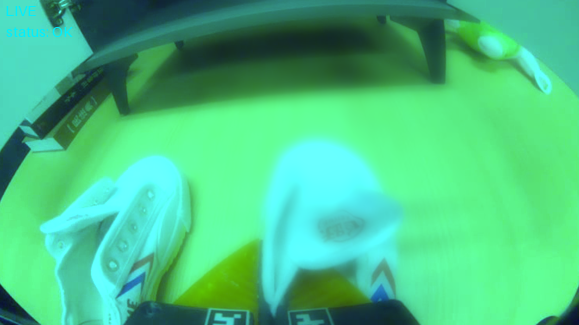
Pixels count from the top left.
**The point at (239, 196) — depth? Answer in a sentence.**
The distance from the camera to the point at (239, 196) is 21.7 cm.

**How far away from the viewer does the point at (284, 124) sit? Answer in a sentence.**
The distance between the lens and the point at (284, 124) is 26.9 cm.

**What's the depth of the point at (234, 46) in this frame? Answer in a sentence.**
The point at (234, 46) has a depth from the camera of 42.5 cm.

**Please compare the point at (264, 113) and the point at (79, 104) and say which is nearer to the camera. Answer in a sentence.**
Out of the point at (264, 113) and the point at (79, 104), closest to the camera is the point at (264, 113).

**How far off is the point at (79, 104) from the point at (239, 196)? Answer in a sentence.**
The straight-line distance between the point at (239, 196) and the point at (79, 104) is 39.3 cm.

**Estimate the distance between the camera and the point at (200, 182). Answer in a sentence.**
The point at (200, 182) lies at roughly 23.1 cm from the camera.

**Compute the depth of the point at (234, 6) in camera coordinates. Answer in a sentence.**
The range from the camera to the point at (234, 6) is 23.4 cm.

